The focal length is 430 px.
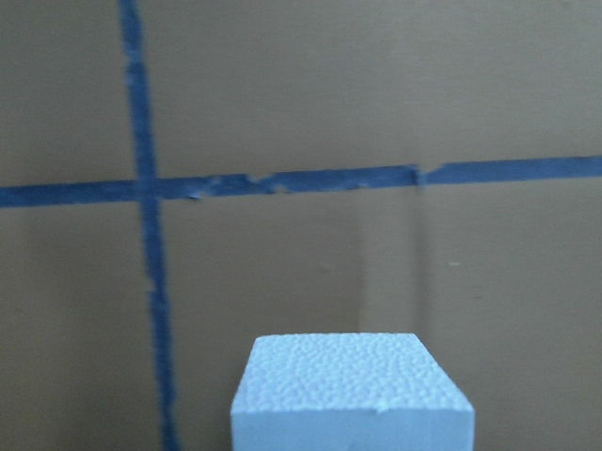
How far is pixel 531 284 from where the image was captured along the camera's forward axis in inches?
8.00

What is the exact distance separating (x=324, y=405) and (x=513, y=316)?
12.9 centimetres

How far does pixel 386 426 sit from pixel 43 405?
17.4 centimetres

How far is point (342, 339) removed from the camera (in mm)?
156

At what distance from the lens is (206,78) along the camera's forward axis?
199 millimetres

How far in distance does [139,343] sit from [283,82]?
0.455 ft

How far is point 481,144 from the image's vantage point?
7.89 inches

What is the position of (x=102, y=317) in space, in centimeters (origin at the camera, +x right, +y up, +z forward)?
(-9.3, -4.4, 20.3)

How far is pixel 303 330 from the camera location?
0.204 meters

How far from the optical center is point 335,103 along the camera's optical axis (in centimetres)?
19.9

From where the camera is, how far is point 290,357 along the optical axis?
0.142 meters

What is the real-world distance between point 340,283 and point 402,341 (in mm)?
52

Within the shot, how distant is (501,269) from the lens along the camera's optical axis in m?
0.203

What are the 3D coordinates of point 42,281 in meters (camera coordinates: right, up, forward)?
(-0.121, -0.027, 0.202)

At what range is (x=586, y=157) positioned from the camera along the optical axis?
20.1 cm

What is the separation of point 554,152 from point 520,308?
2.92 inches

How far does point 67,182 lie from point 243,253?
3.44 inches

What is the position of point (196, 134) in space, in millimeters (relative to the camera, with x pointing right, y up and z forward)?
(-49, 41, 200)
